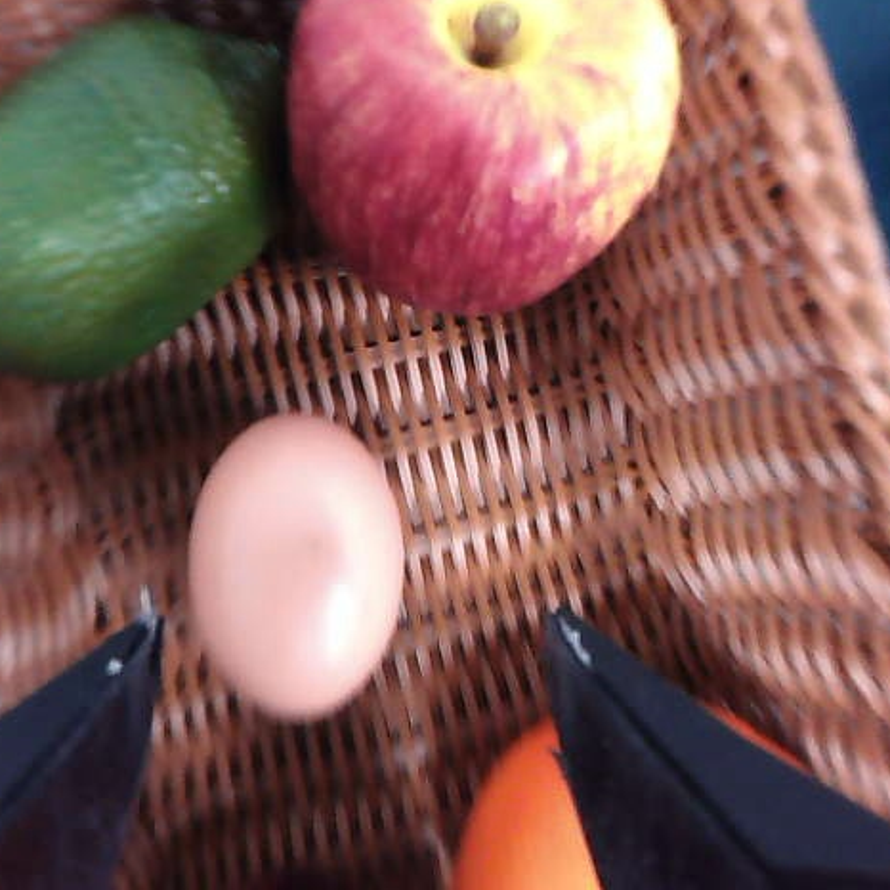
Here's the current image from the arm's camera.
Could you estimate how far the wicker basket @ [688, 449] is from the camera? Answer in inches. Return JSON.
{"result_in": 7.5}

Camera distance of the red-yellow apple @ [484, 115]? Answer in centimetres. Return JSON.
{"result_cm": 13.6}

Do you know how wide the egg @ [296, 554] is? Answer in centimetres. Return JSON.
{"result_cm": 4.3}

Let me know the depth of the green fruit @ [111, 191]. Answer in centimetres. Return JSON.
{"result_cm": 15.2}

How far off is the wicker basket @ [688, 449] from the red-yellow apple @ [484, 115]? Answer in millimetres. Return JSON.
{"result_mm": 92}

